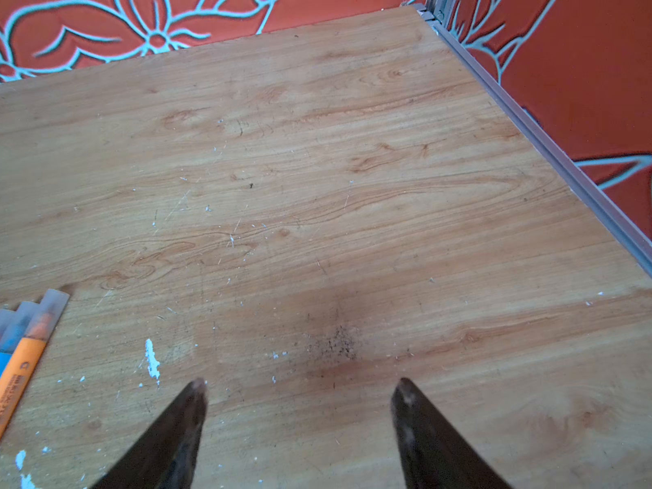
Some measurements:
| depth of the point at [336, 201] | 25.8 cm |
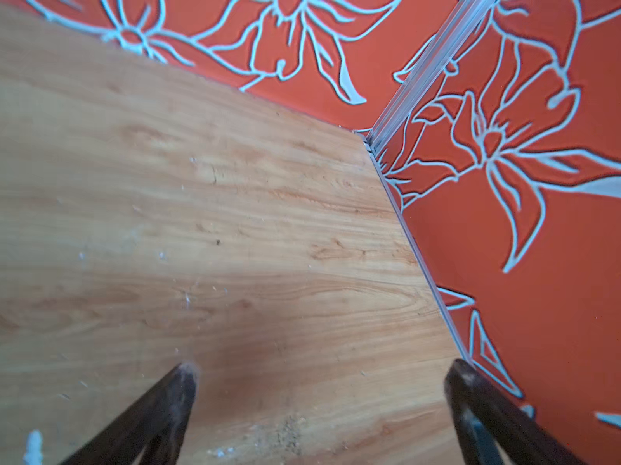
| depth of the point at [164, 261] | 22.3 cm |
